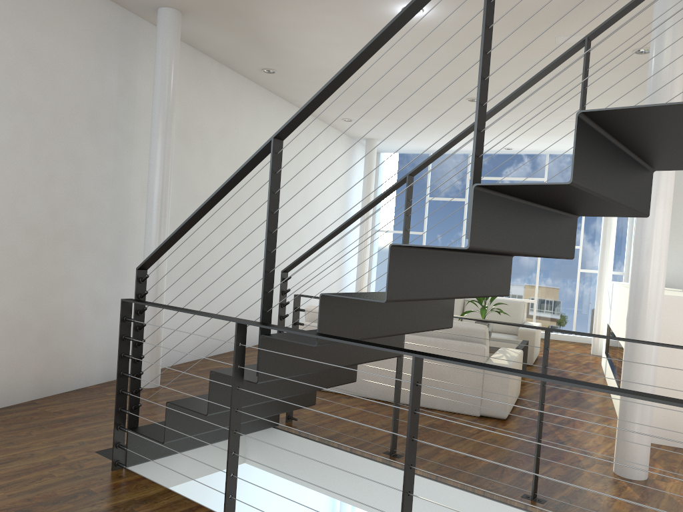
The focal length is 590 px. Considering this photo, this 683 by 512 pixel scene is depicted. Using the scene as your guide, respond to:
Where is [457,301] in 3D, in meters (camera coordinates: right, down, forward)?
(1.26, 0.33, 6.42)

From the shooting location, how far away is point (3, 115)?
3.04 metres

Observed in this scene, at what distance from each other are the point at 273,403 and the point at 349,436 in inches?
18.8

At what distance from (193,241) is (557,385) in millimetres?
3138

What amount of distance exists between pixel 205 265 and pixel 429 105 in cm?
263

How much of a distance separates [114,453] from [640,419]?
7.65 ft

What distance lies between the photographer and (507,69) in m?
4.42

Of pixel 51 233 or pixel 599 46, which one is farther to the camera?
pixel 599 46

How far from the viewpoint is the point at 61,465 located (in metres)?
2.45

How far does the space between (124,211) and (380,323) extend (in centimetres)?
244

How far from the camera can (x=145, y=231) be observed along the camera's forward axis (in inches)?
148

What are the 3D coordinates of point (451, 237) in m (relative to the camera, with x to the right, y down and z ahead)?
(1.53, -0.48, 8.20)

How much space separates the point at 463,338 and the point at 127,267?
226cm

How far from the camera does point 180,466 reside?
9.82ft

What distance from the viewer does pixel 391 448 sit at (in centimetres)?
284

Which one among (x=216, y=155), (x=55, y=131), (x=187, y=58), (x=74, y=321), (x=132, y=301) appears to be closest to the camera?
(x=132, y=301)

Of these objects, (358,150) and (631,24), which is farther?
(358,150)

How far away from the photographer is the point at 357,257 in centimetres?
761

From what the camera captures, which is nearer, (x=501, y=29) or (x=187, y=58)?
(x=501, y=29)

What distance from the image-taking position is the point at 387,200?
8529 mm

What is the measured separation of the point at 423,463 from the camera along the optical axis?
9.06 feet

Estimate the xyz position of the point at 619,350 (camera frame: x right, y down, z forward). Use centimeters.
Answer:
(198, 56, 422)

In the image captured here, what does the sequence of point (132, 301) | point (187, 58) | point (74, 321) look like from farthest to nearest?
point (187, 58), point (74, 321), point (132, 301)
